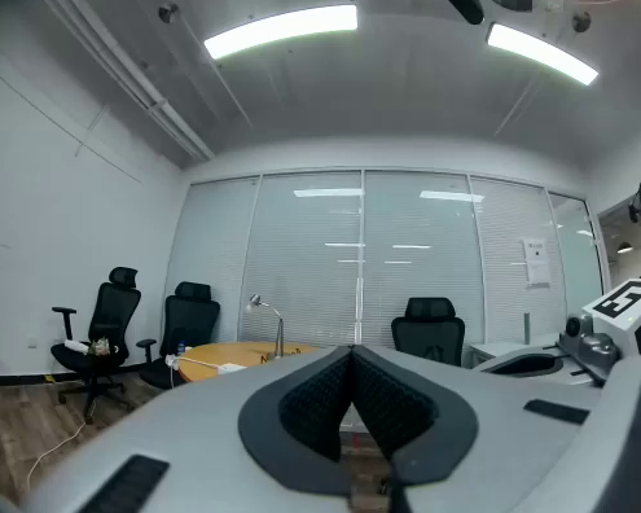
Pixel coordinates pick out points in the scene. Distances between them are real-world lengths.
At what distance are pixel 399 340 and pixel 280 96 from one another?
2746 mm

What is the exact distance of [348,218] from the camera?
5.658 ft

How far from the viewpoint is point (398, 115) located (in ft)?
6.16

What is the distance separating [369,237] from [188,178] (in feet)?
8.23

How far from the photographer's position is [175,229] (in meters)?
2.19

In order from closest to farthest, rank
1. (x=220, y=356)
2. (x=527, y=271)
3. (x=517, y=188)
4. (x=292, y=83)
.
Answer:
(x=220, y=356) → (x=527, y=271) → (x=517, y=188) → (x=292, y=83)

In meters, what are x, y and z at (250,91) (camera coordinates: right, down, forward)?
(-0.980, -2.121, 2.054)

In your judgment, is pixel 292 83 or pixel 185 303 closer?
pixel 185 303

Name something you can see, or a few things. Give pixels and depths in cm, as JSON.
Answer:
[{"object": "lamp", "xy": [280, 340], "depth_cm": 112.0}]

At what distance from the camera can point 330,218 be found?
176.3cm

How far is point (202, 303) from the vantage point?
173.5cm

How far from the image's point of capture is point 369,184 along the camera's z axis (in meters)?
1.76

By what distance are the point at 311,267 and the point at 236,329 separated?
3.017 ft

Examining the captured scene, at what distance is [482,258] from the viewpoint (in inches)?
53.99

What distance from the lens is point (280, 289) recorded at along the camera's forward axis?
1.72 meters

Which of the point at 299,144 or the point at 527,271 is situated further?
the point at 299,144

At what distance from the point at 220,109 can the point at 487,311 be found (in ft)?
12.67

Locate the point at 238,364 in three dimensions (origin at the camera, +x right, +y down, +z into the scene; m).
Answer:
(-0.437, 0.561, 0.935)
